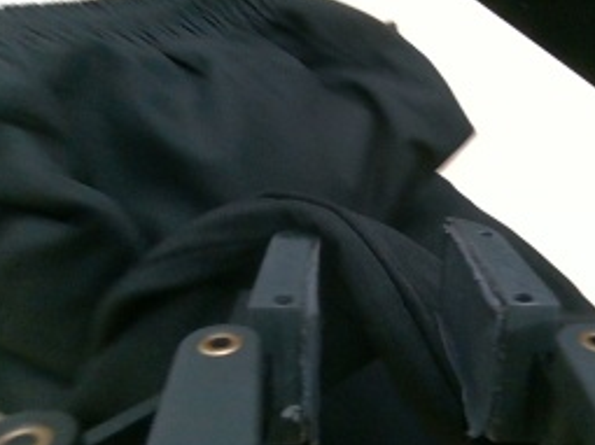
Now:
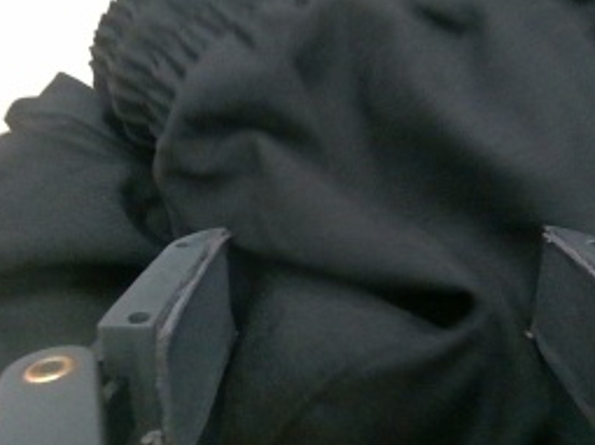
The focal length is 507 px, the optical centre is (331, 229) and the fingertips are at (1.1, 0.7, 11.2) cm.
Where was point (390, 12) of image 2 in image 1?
[140, 56]
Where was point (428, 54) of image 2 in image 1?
[163, 86]
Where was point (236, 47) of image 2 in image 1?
[11, 69]
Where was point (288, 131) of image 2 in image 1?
[38, 127]
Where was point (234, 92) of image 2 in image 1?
[3, 97]
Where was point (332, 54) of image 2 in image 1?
[85, 79]
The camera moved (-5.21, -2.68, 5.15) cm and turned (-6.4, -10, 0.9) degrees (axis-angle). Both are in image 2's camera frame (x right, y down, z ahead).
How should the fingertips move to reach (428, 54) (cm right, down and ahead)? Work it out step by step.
Same point in image 1: (163, 86)
Lens distortion: small
Corrected for the turn = (163, 86) rotated by (6.4, 10, -0.9) degrees = (250, 32)
Disparity in x = 250 - 428 = -178 px
Pixels from centre = 250 - 331 = -81 px
Depth = (focal length × move right - pixels from centre × move ahead) / disparity = (507 × (-5.21) - (-81) × 5.15) / (-178) = (-2641.47 - (-417.15)) / (-178) = -2224.32 / (-178) = 12.5 cm
Right of the camera = (x - centre x) × depth / focal length = (428 - 331) × 12.5 / 507 = 2.4 cm
Down from the camera = (y - centre y) × depth / focal length = (54 - 229) × 12.5 / 507 = -4.3 cm
Offset = (right, down, depth) - fingertips = (2.4, -4.3, 12.5) - (1.1, 0.7, 11.2) = (1.3, -5.0, 1.3) cm
Would the fingertips close on that exact spot? no
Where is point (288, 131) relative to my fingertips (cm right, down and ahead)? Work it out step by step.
Same point in image 1: (38, 127)
Lens distortion: small
Corrected for the turn = (38, 127) rotated by (6.4, 10, -0.9) degrees = (138, 81)
Disparity in x = 138 - 288 = -150 px
Pixels from centre = 138 - 331 = -193 px
Depth = (focal length × move right - pixels from centre × move ahead) / disparity = (507 × (-5.21) - (-193) × 5.15) / (-150) = (-2641.47 - (-993.95)) / (-150) = -1647.52 / (-150) = 11.0 cm
Right of the camera = (x - centre x) × depth / focal length = (288 - 331) × 11.0 / 507 = -0.9 cm
Down from the camera = (y - centre y) × depth / focal length = (131 - 229) × 11.0 / 507 = -2.1 cm
Offset = (right, down, depth) - fingertips = (-0.9, -2.1, 11.0) - (1.1, 0.7, 11.2) = (-2.0, -2.8, -0.2) cm
Would the fingertips close on that exact spot? no
